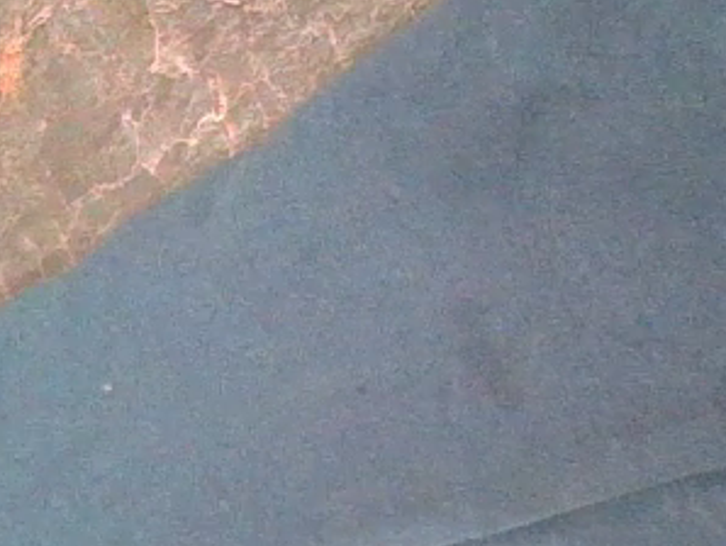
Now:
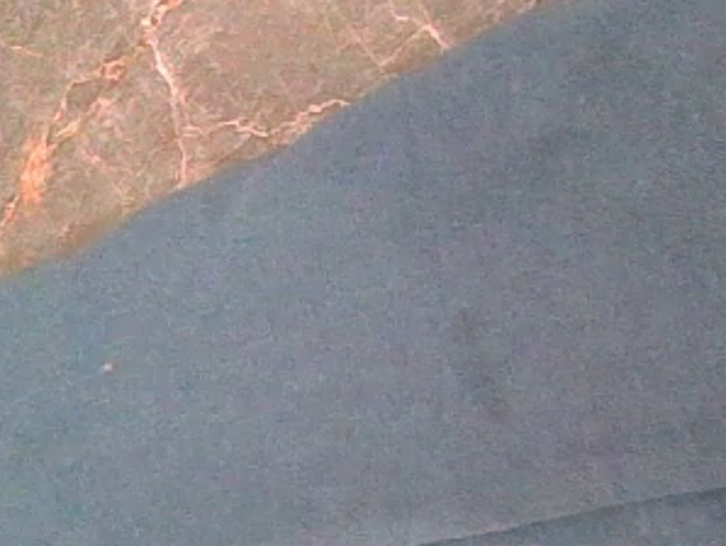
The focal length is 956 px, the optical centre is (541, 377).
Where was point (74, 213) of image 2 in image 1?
[51, 106]
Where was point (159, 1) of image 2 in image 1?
out of view
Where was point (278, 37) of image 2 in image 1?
out of view
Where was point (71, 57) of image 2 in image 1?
out of view
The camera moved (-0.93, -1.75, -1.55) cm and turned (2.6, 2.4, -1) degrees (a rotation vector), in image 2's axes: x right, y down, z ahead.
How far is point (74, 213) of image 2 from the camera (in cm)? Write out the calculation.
Same point in image 1: (51, 106)
Lens distortion: small
Corrected for the turn = (51, 106) rotated by (-2.6, -2.4, 1) degrees = (10, 138)
Disparity in y = 138 - 213 = -75 px
Pixels from centre = 138 - 377 = -239 px
Depth = (focal length · move down - pixels from centre · move ahead) / disparity = (956 · (-1.75) - (-239) · (-1.55)) / (-75) = (-1673 - 370.45) / (-75) = -2043.45 / (-75) = 27.2 cm
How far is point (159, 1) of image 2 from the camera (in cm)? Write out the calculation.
Same point in image 1: out of view, so can't triangulate
Estimated depth ≈ 24.0 cm
